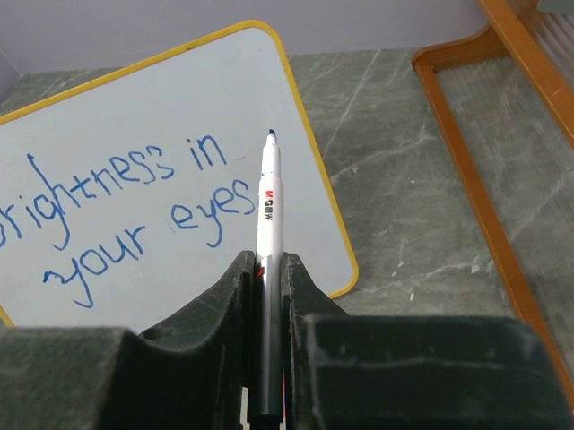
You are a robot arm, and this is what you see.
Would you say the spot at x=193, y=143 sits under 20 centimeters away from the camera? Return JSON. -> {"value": false}
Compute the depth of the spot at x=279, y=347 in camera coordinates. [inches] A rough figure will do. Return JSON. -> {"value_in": 5}
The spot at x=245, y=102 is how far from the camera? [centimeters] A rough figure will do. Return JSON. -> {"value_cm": 35}
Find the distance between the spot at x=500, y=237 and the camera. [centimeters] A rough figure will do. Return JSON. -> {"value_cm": 41}
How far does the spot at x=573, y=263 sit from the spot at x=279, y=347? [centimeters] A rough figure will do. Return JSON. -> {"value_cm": 41}
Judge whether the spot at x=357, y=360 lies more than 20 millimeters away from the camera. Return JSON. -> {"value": true}
